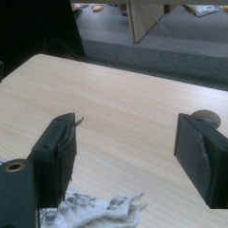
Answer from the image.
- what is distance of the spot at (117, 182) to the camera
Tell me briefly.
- The spot at (117, 182) has a depth from the camera of 31.6 cm.
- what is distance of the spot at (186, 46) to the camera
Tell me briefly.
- The spot at (186, 46) has a depth from the camera of 158.9 cm.
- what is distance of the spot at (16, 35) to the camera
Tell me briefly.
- The spot at (16, 35) has a depth from the camera of 127.0 cm.
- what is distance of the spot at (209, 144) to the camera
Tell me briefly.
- The spot at (209, 144) has a depth from the camera of 7.4 cm.
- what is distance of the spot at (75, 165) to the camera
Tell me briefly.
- The spot at (75, 165) has a depth from the camera of 35.0 cm.
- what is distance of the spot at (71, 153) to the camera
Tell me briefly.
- The spot at (71, 153) has a depth from the camera of 8.5 cm.
